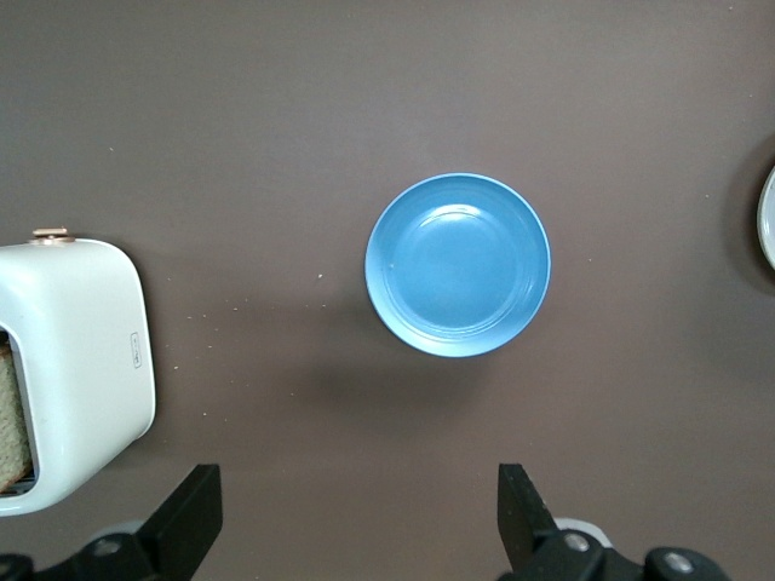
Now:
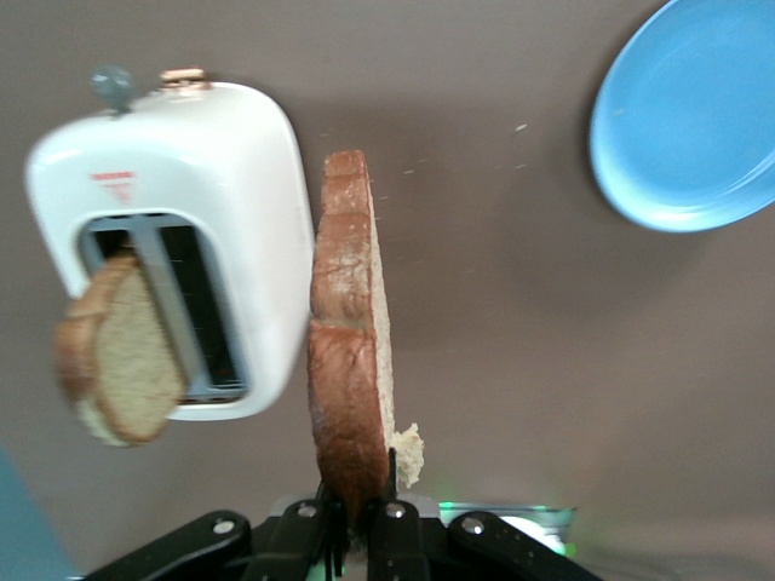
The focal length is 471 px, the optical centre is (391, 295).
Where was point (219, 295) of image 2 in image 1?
[20, 389]
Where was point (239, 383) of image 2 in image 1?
[33, 476]
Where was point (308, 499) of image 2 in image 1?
on the gripper
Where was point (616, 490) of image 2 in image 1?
out of view
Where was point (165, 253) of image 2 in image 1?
out of view
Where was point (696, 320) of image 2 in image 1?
[500, 441]
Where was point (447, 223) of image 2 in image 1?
[269, 351]
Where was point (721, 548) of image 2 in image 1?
out of view
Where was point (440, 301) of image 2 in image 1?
[269, 422]
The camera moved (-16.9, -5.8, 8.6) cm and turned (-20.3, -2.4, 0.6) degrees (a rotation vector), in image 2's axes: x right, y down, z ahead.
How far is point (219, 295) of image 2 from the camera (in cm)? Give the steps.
In image 1: (20, 389)
Lens distortion: small
Corrected for the turn = (20, 389) rotated by (20.3, 2.4, -0.6) degrees = (54, 224)
Parallax in x = 54 − 219 = -165 px
Pixels from centre = 54 − 391 = -337 px
Depth = (focal length × move right − pixels from centre × move ahead) / parallax = (471 × (-16.9) − (-337) × 8.6) / (-165) = (-7959.9 − (-2898.2)) / (-165) = -5061.7 / (-165) = 30.7 cm
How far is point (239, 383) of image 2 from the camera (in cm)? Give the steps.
In image 1: (33, 476)
Lens distortion: small
Corrected for the turn = (33, 476) rotated by (20.3, 2.4, -0.6) degrees = (86, 302)
Parallax in x = 86 − 239 = -153 px
Pixels from centre = 86 − 391 = -305 px
Depth = (focal length × move right − pixels from centre × move ahead) / parallax = (471 × (-16.9) − (-305) × 8.6) / (-153) = (-7959.9 − (-2623)) / (-153) = -5336.9 / (-153) = 34.9 cm
